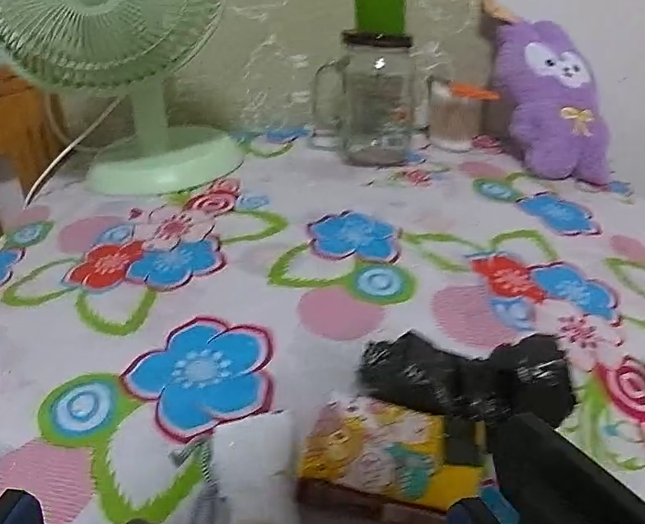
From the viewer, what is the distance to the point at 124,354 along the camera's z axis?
0.273m

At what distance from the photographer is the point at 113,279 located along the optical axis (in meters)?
0.342

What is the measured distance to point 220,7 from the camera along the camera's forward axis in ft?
1.276

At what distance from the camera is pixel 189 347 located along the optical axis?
0.281 metres

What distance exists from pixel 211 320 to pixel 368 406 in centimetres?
12.7

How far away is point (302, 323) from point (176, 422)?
0.100 meters

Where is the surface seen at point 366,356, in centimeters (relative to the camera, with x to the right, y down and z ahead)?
(2.2, 4.5, 24.3)

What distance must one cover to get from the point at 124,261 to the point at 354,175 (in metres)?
0.247

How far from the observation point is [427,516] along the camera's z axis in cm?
17.4

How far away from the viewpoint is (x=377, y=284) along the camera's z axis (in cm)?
34.0

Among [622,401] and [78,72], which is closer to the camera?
[622,401]

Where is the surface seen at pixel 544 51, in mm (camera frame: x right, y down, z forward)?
(275, -263, 539)

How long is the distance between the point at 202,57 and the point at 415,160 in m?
0.284

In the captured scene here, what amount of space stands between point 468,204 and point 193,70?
0.366 meters

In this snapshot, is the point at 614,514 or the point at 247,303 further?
the point at 247,303

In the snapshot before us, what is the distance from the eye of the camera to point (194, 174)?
0.484 meters

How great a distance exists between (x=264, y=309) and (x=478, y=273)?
0.513 feet

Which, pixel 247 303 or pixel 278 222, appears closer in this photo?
pixel 247 303

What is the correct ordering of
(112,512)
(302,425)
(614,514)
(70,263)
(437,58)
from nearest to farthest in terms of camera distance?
(614,514) < (112,512) < (302,425) < (70,263) < (437,58)

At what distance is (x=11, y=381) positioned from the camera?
0.818 ft

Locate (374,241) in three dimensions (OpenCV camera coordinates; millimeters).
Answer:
(40, -16, 390)

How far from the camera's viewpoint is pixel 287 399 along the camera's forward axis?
24.9 cm

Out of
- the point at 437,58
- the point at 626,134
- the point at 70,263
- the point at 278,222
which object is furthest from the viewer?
the point at 626,134
